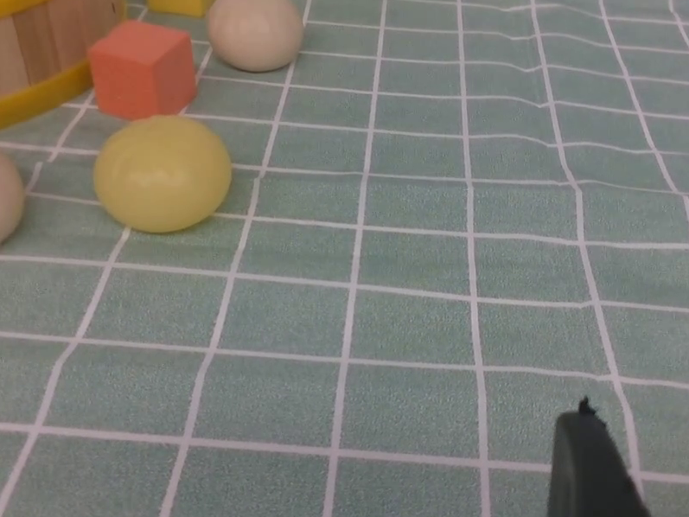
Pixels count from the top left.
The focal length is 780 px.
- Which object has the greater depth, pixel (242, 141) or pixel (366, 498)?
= pixel (242, 141)
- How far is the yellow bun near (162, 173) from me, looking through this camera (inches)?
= 11.9
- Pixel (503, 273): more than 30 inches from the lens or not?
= no
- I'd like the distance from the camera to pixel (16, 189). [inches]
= 12.3
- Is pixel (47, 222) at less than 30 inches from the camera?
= yes
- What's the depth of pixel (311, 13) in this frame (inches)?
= 19.0
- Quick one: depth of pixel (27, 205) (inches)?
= 13.3
